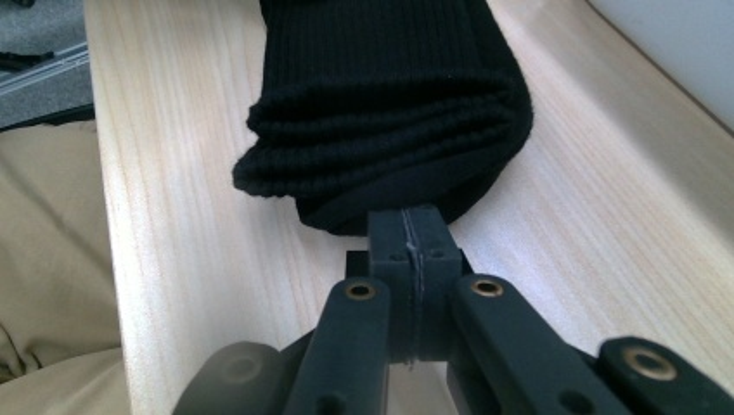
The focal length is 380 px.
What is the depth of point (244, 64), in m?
0.158
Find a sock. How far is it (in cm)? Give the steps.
Position in the image: (381, 85)
Edges: (248, 117), (532, 117)
Size in the image = 532 - 248 = 284 px
Actual size ~ 7.6 cm
Distance = focal length * actual size / size in the image = 380 * 7.6 / 284 = 10.2 cm
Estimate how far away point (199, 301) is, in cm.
11.7
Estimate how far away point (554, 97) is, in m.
0.137
